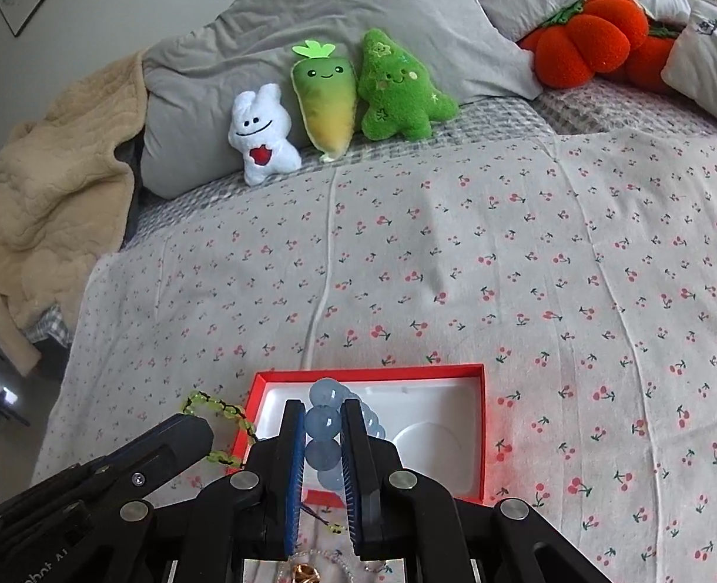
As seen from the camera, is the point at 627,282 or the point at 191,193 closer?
the point at 627,282

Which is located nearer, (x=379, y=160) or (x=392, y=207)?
(x=392, y=207)

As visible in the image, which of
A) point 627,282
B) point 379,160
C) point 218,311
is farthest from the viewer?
point 379,160

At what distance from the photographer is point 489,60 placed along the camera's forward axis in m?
0.56

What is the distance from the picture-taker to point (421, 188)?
413 millimetres

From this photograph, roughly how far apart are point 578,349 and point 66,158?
1147 millimetres

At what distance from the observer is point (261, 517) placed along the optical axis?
0.07 m

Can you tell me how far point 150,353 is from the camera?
435 mm

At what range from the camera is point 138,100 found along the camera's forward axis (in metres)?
0.72

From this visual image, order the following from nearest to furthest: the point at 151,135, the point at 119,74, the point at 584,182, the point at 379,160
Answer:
the point at 584,182
the point at 379,160
the point at 151,135
the point at 119,74

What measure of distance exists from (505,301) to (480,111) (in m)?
0.46

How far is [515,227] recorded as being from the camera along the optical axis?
361mm

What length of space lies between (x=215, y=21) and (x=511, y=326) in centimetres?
93.0

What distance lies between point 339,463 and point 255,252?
1.270 feet

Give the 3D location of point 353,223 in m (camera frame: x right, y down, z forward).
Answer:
(-0.005, -0.082, 0.430)

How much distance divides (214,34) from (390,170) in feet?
2.12

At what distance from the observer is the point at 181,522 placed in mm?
61

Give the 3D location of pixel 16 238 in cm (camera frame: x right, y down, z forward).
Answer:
(-99.9, -18.7, 70.6)

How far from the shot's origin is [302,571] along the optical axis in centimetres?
20.6

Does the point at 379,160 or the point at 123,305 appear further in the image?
the point at 123,305

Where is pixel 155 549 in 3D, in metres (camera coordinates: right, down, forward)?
(-0.042, 0.054, 0.053)

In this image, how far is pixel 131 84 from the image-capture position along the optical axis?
2.383 ft

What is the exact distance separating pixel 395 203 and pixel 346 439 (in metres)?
0.36
